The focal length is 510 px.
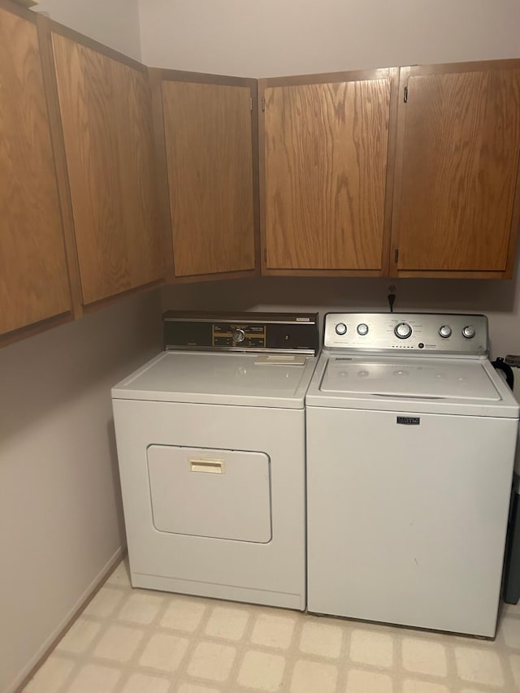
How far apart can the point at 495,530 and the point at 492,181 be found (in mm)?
1184

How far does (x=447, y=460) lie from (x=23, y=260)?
1.36 meters

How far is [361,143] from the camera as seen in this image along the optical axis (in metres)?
1.86

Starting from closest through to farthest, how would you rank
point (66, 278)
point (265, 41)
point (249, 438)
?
point (66, 278), point (249, 438), point (265, 41)

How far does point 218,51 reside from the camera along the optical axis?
2240 mm

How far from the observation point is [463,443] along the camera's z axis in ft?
5.27

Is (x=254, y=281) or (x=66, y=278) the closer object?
(x=66, y=278)

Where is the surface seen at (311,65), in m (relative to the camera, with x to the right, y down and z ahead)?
(0.22, -1.19, 2.16)

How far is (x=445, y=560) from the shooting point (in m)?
1.73

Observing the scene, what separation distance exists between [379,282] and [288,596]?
1363 mm

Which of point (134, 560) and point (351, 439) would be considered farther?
point (134, 560)

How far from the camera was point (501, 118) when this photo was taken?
1743 mm

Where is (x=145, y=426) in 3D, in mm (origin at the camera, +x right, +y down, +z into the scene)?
(-415, 291, 1850)

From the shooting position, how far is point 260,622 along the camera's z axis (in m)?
1.90

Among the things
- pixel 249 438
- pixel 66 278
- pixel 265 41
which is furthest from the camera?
pixel 265 41

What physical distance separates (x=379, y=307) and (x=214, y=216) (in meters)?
0.87

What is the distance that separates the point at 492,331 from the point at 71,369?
1.75 meters

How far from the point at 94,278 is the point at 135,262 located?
0.24 metres

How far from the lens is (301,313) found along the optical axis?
7.29 feet

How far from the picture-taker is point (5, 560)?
1592 mm

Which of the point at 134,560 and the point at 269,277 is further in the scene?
the point at 269,277

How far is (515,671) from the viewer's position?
5.48 ft

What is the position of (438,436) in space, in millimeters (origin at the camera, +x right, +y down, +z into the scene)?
(564, 285, 1619)
